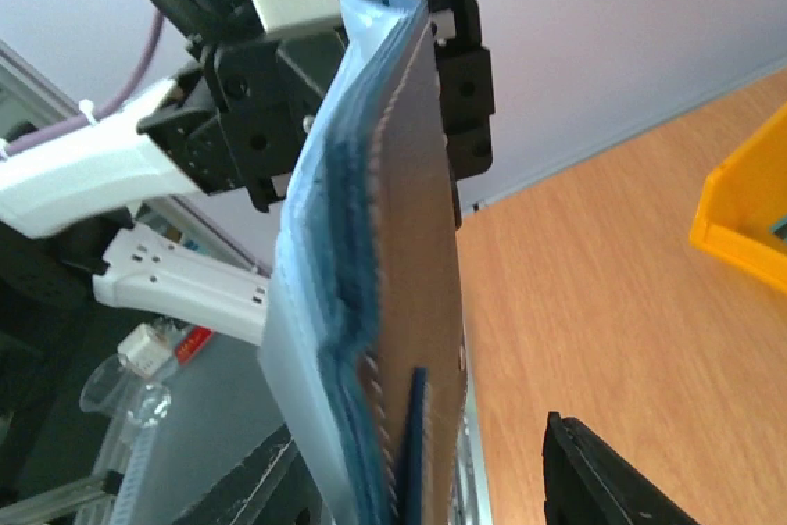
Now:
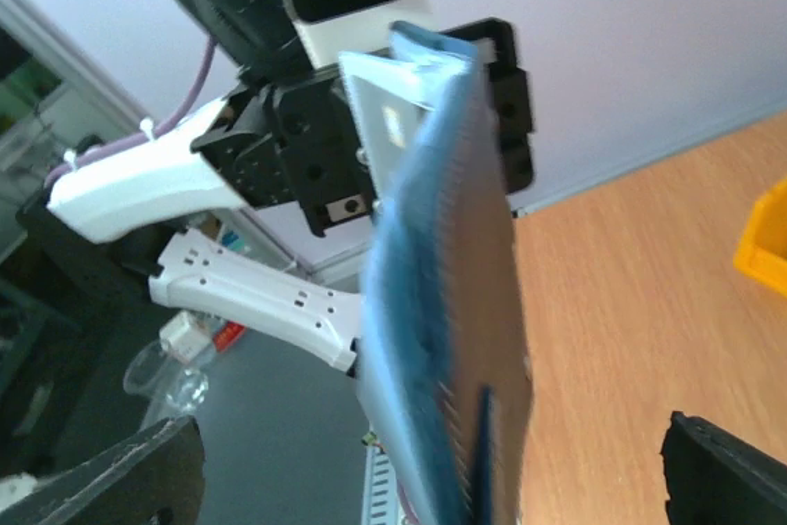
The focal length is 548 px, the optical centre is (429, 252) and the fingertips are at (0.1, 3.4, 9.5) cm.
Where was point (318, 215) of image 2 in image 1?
[262, 189]
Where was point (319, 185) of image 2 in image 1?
[263, 156]
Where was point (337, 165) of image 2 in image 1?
[283, 135]
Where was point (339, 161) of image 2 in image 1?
[285, 131]
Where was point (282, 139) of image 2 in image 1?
[223, 105]
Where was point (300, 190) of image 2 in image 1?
[242, 161]
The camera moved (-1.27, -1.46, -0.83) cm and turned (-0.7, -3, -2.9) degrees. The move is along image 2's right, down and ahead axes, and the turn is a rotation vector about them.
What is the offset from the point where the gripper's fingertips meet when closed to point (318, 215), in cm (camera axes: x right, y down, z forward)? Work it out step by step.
Match in image 1: (262, 189)
Lens distortion: small
Without the rotation = (262, 189) rotated by (0.7, 3, 2.9) degrees = (296, 176)
Shift in y = 176 - 215 = -39 px
Pixels from centre = 176 - 252 = -76 px
Depth = (focal length * move down - pixels from centre * move ahead) / shift = (548 * (-1.46) - (-76) * (-0.83)) / (-39) = (-800.08 - 63.08) / (-39) = -863.16 / (-39) = 22.1 cm
Right of the camera = (x - centre x) * depth / focal length = (318 - 429) * 22.1 / 548 = -4.5 cm
Down from the camera = (y - centre y) * depth / focal length = (215 - 252) * 22.1 / 548 = -1.5 cm
Offset = (right, down, depth) - fingertips = (-4.5, -1.5, 22.1) - (0.1, 3.4, 9.5) = (-4.6, -4.9, 12.6) cm
Is that point where the fingertips would close? no
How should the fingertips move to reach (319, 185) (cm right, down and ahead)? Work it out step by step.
Match in image 1: (263, 156)
Lens distortion: small
Without the rotation = (263, 156) rotated by (0.7, 3, 2.9) degrees = (299, 143)
Shift in y = 143 - 185 = -42 px
Pixels from centre = 143 - 252 = -109 px
Depth = (focal length * move down - pixels from centre * move ahead) / shift = (548 * (-1.46) - (-109) * (-0.83)) / (-42) = (-800.08 - 90.47) / (-42) = -890.55 / (-42) = 21.2 cm
Right of the camera = (x - centre x) * depth / focal length = (319 - 429) * 21.2 / 548 = -4.3 cm
Down from the camera = (y - centre y) * depth / focal length = (185 - 252) * 21.2 / 548 = -2.6 cm
Offset = (right, down, depth) - fingertips = (-4.3, -2.6, 21.2) - (0.1, 3.4, 9.5) = (-4.4, -6.0, 11.7) cm
Is that point where the fingertips would close? no
